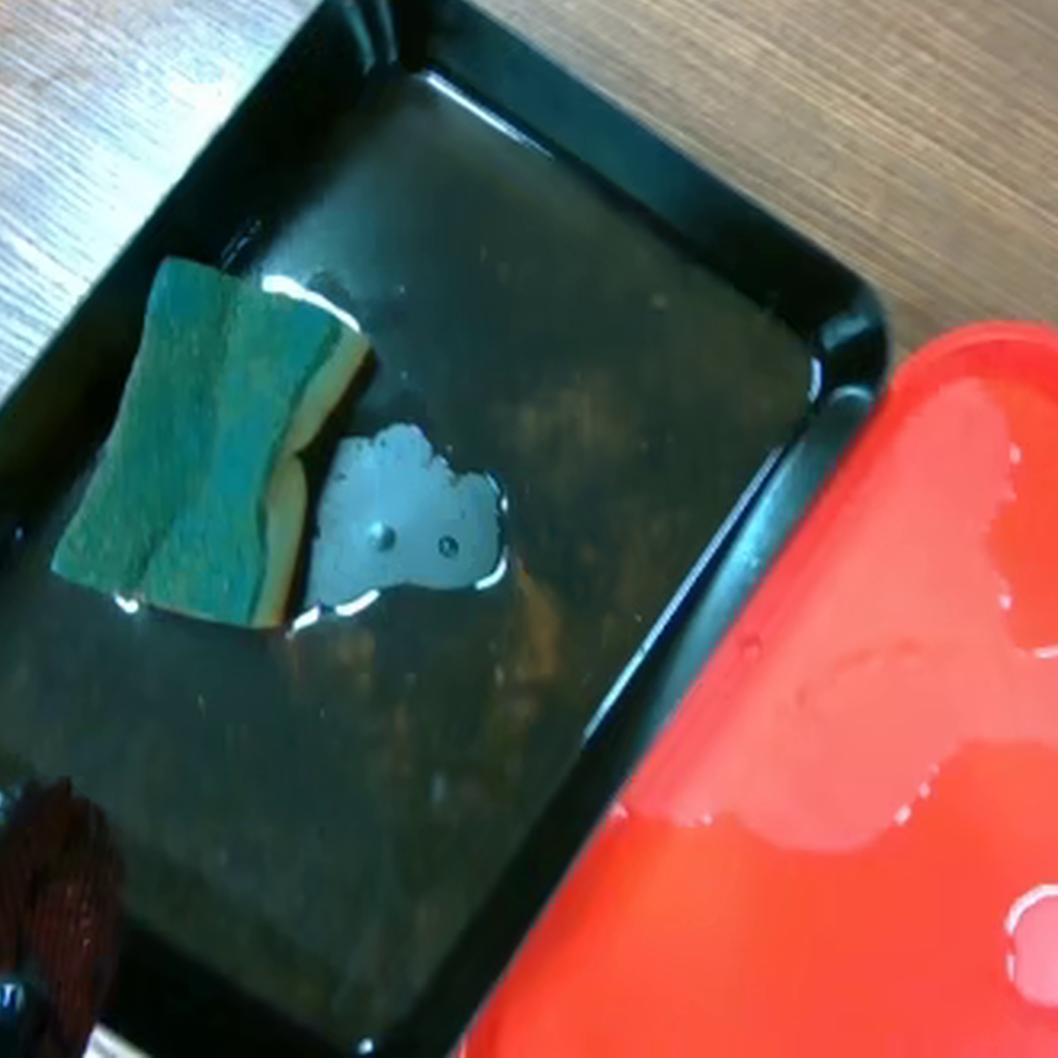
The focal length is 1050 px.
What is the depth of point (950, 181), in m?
0.348
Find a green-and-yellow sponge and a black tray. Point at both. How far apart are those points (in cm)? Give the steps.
Green-and-yellow sponge: at (187, 530), depth ≈ 27.6 cm
Black tray: at (351, 771), depth ≈ 30.1 cm
Difference across the image ≈ 8.0 cm
Depth difference = 30.1 − 27.6 = 2.5 cm
Total distance = √(difference across the image² + depth difference²) = √(8.0² + 2.5²) = 8.4 cm
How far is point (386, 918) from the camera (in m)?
0.298
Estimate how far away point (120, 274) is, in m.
0.272
